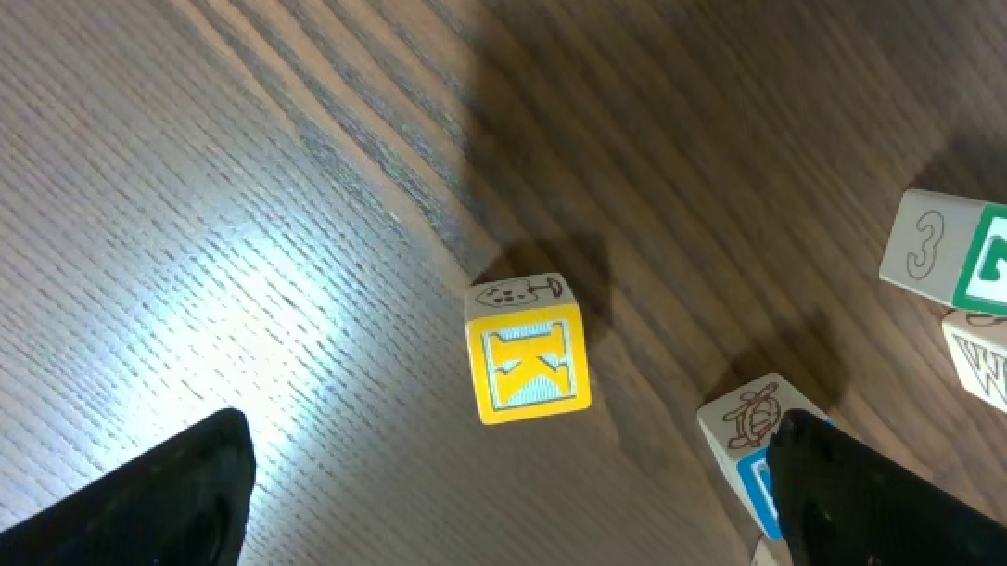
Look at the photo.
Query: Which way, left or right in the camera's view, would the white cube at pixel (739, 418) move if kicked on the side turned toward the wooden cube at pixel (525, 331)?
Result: right
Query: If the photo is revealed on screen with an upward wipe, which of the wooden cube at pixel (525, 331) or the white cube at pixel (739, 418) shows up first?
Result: the white cube
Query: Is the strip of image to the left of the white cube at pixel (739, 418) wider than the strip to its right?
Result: yes
